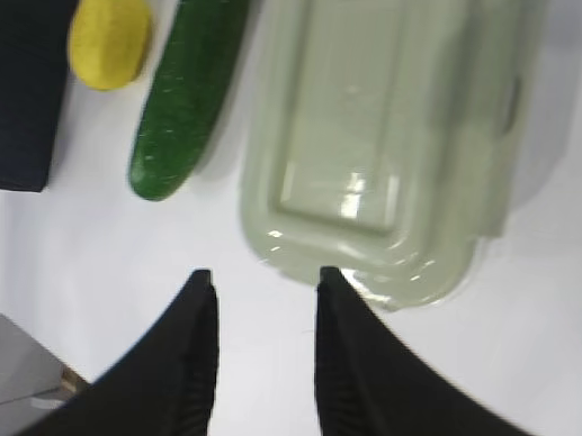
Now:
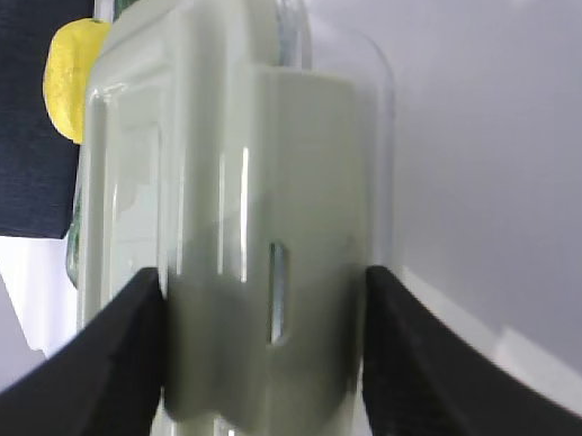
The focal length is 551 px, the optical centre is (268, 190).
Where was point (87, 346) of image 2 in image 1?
on the gripper
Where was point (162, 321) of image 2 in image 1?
on the gripper
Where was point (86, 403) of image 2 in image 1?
on the gripper
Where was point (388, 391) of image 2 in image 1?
on the gripper
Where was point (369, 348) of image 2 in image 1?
on the gripper
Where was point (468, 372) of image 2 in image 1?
on the gripper
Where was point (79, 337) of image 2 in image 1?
on the gripper
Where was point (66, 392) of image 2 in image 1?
on the gripper
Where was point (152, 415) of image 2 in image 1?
on the gripper
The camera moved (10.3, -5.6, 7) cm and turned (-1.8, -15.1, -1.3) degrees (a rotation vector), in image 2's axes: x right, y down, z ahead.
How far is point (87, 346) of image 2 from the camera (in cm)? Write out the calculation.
In image 1: it moves with the camera, so can't triangulate
Depth by eye: about 8.5 cm
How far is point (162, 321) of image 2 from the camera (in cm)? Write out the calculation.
In image 1: it moves with the camera, so can't triangulate
Depth by eye: about 10.8 cm
